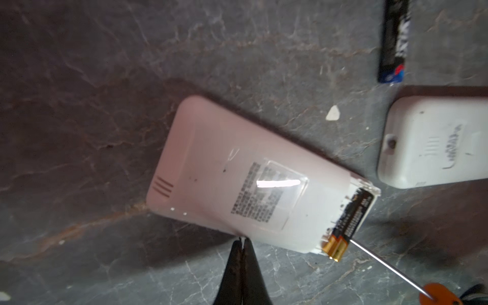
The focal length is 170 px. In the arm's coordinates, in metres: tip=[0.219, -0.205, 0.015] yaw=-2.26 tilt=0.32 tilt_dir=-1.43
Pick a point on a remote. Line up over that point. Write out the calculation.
Remote: pixel (238, 179)
Spot straight below the gripper: (236, 236)
Error right in the picture ~ -0.003 m
Error up in the picture ~ 0.042 m
Picture right, in the arm's axes = (cos(yaw), sin(yaw)) = (cos(-2.26), sin(-2.26)) = (-0.636, -0.772)
Picture up, in the arm's axes = (-sin(yaw), cos(yaw)) = (0.772, -0.636)
Move = error right * picture right + error up * picture up = -0.003 * (-0.636, -0.772) + 0.042 * (0.772, -0.636) = (0.034, -0.024) m
Target = tip + move = (0.219, -0.205) + (0.034, -0.024) = (0.253, -0.229) m
Distance to move = sqrt(0.034**2 + (-0.024)**2) = 0.042 m
Lined up already (within 0.02 m)? 0.042 >= 0.02, so no
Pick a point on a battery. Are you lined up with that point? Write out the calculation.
Battery: pixel (348, 219)
Spot straight below the gripper: (236, 236)
Error right in the picture ~ 0.064 m
Error up in the picture ~ 0.011 m
Picture right, in the arm's axes = (cos(yaw), sin(yaw)) = (cos(-2.26), sin(-2.26)) = (-0.636, -0.772)
Picture up, in the arm's axes = (-sin(yaw), cos(yaw)) = (0.772, -0.636)
Move = error right * picture right + error up * picture up = 0.064 * (-0.636, -0.772) + 0.011 * (0.772, -0.636) = (-0.032, -0.056) m
Target = tip + move = (0.219, -0.205) + (-0.032, -0.056) = (0.187, -0.261) m
Distance to move = sqrt((-0.032)**2 + (-0.056)**2) = 0.064 m
Lined up (within 0.02 m)? 0.064 >= 0.02, so no
